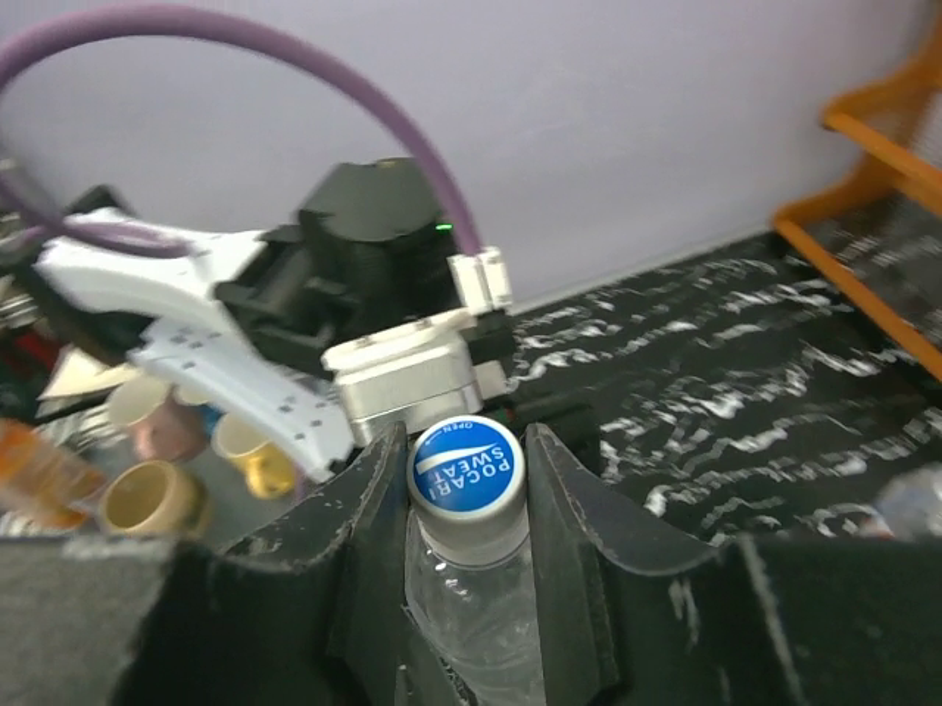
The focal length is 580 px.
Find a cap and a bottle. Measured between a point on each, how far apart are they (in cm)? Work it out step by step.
Cap: at (476, 496), depth ~ 12.9 cm
Bottle: at (468, 562), depth ~ 14.6 cm
Difference across the image ~ 2.1 cm
Depth difference = 14.6 - 12.9 = 1.7 cm
Straight-line distance = sqrt(difference across the image**2 + depth difference**2) = sqrt(2.1**2 + 1.7**2) = 2.7 cm
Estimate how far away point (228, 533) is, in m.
0.657
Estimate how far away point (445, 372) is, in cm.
17.2
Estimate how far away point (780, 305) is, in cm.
69.7
